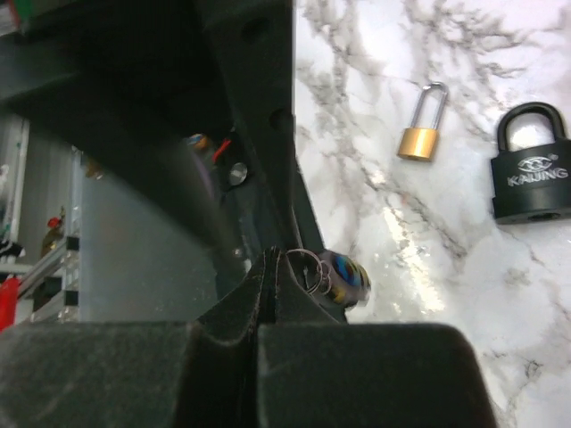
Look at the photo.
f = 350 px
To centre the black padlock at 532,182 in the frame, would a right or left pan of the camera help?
right

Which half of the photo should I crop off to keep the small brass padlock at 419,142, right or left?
left

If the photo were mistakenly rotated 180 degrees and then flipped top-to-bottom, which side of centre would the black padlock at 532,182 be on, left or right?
left

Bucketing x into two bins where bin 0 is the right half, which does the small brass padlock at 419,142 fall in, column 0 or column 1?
column 0

